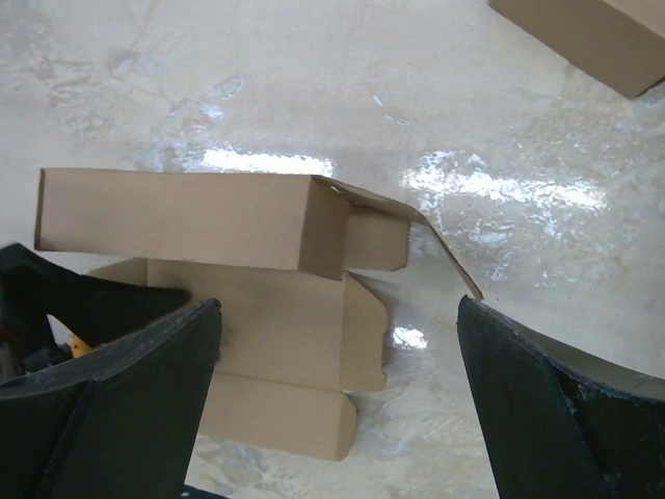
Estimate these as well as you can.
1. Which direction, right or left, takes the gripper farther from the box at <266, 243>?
right
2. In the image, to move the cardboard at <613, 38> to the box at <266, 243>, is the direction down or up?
down
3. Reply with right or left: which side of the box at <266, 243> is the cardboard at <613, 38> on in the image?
right
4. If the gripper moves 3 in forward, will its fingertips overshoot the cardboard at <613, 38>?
no
